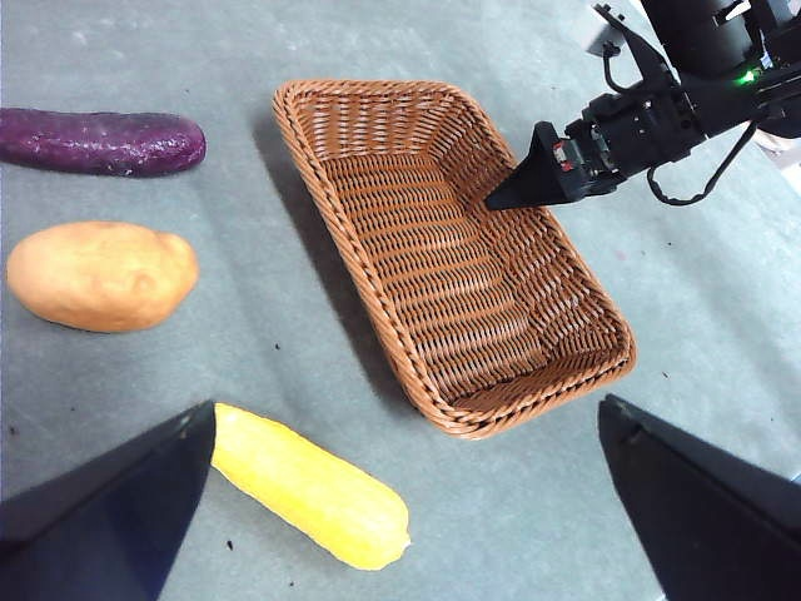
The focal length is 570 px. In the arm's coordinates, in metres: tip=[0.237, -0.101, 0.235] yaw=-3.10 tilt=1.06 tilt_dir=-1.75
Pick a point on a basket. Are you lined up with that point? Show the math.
Basket: at (551, 395)
Spot straight below the gripper: below the image
Error right in the image ≈ 0.159 m
Error up in the image ≈ 0.123 m
Image right, in the arm's axes = (cos(yaw), sin(yaw)) = (cos(-3.10), sin(-3.10)) = (-0.999, -0.042)
Image up, in the arm's axes = (-sin(yaw), cos(yaw)) = (0.042, -0.999)
Move = error right × image right + error up × image up = 0.159 × (-0.999, -0.042) + 0.123 × (0.042, -0.999) = (-0.154, -0.130) m
Target = tip + move = (0.237, -0.101) + (-0.154, -0.130) = (0.083, -0.231) m
Distance to move = √((-0.154)² + (-0.130)²) = 0.202 m
Lined up (within 0.02 m)? 0.202 ≥ 0.02, so no
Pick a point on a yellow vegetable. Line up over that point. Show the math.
Yellow vegetable: at (314, 490)
Spot straight below the gripper: below the image
Error right in the image ≈ 0.017 m
Error up in the image ≈ 0.052 m
Image right, in the arm's axes = (cos(yaw), sin(yaw)) = (cos(-3.10), sin(-3.10)) = (-0.999, -0.042)
Image up, in the arm's axes = (-sin(yaw), cos(yaw)) = (0.042, -0.999)
Move = error right × image right + error up × image up = 0.017 × (-0.999, -0.042) + 0.052 × (0.042, -0.999) = (-0.015, -0.053) m
Target = tip + move = (0.237, -0.101) + (-0.015, -0.053) = (0.222, -0.154) m
Distance to move = √((-0.015)² + (-0.053)²) = 0.055 m
Lined up before the move (within 0.02 m)? 0.055 ≥ 0.02, so no
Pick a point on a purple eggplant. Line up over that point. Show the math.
Purple eggplant: at (102, 140)
Spot straight below the gripper: below the image
Error right in the image ≈ -0.145 m
Error up in the image ≈ 0.259 m
Image right, in the arm's axes = (cos(yaw), sin(yaw)) = (cos(-3.10), sin(-3.10)) = (-0.999, -0.042)
Image up, in the arm's axes = (-sin(yaw), cos(yaw)) = (0.042, -0.999)
Move = error right × image right + error up × image up = -0.145 × (-0.999, -0.042) + 0.259 × (0.042, -0.999) = (0.156, -0.253) m
Target = tip + move = (0.237, -0.101) + (0.156, -0.253) = (0.393, -0.354) m
Distance to move = √(0.156² + (-0.253)²) = 0.297 m
Lined up before the move (within 0.02 m)? 0.297 ≥ 0.02, so no
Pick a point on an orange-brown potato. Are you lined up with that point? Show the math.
Orange-brown potato: at (102, 277)
Spot straight below the gripper: below the image
Error right in the image ≈ -0.109 m
Error up in the image ≈ 0.140 m
Image right, in the arm's axes = (cos(yaw), sin(yaw)) = (cos(-3.10), sin(-3.10)) = (-0.999, -0.042)
Image up, in the arm's axes = (-sin(yaw), cos(yaw)) = (0.042, -0.999)
Move = error right × image right + error up × image up = -0.109 × (-0.999, -0.042) + 0.140 × (0.042, -0.999) = (0.115, -0.135) m
Target = tip + move = (0.237, -0.101) + (0.115, -0.135) = (0.352, -0.236) m
Distance to move = √(0.115² + (-0.135)²) = 0.177 m
Lined up (within 0.02 m)? 0.177 ≥ 0.02, so no
